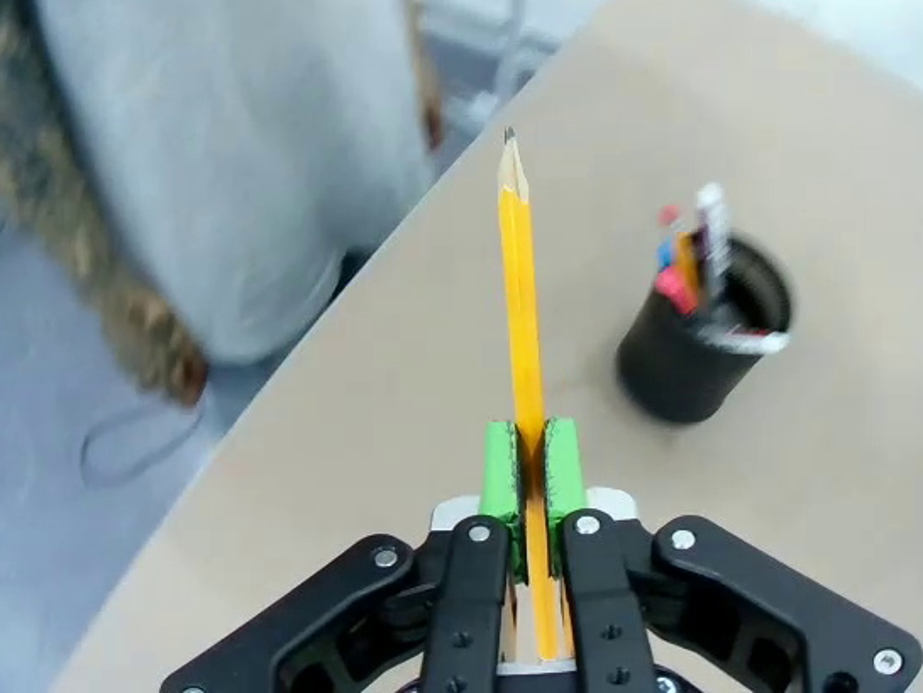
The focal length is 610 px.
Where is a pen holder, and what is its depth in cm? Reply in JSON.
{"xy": [679, 371], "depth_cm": 33.8}
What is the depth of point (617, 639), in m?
0.079
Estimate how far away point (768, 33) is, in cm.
67.4
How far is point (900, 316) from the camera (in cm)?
45.3
